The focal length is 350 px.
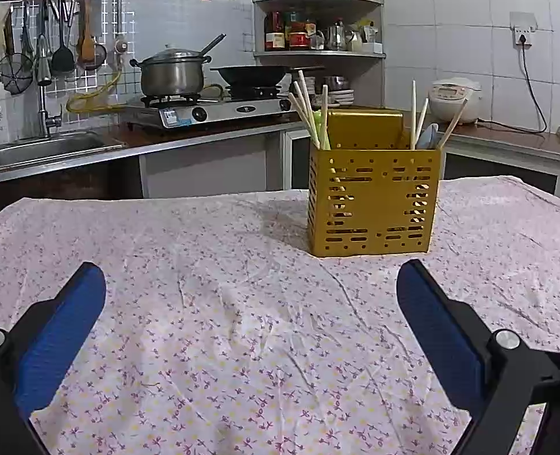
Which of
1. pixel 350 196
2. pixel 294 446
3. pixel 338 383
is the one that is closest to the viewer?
pixel 294 446

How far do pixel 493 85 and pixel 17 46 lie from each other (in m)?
2.16

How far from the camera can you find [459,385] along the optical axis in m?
0.07

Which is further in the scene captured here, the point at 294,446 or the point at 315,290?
the point at 315,290

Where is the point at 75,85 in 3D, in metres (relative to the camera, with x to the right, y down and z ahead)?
(-0.836, -0.557, 1.193)

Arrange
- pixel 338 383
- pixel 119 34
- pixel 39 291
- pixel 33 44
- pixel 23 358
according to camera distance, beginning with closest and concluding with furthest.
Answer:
pixel 23 358, pixel 338 383, pixel 39 291, pixel 33 44, pixel 119 34

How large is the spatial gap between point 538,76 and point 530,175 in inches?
26.86

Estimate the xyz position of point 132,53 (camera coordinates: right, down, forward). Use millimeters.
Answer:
(-651, -754, 1337)

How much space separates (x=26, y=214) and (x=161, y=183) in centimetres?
65.8

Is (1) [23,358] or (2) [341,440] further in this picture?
(2) [341,440]

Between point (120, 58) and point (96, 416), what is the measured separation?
1.46 metres

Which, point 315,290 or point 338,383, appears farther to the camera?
point 315,290

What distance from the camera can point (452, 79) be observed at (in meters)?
1.35

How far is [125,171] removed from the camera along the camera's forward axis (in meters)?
1.03

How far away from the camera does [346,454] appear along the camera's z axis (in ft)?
0.62

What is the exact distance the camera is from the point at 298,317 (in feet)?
1.05

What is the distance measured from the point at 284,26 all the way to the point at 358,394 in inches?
76.78

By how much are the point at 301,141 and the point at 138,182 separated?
0.72 metres

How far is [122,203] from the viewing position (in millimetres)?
549

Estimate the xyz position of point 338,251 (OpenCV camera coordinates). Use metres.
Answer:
(0.071, 0.030, 0.424)

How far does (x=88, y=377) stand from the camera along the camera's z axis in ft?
0.75

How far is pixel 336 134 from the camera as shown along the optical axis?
43.9 centimetres

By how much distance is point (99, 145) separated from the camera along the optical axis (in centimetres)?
98.9
